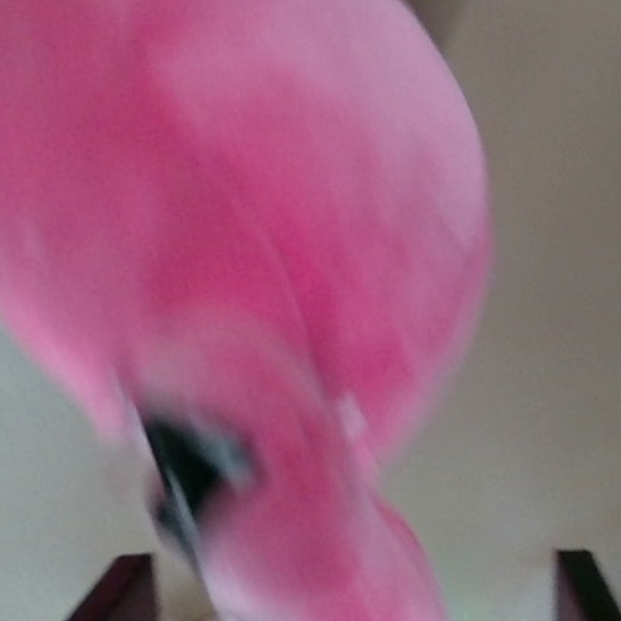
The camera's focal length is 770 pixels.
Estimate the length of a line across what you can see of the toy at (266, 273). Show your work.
True size: about 13.7 cm
Edges: (88, 412), (471, 116)
Apparent size = sqrt((471 - 88)^2 + (412 - 116)^2) = 484 px
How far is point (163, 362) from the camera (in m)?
0.17
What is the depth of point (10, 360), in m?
0.34
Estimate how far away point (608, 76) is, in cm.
33.8
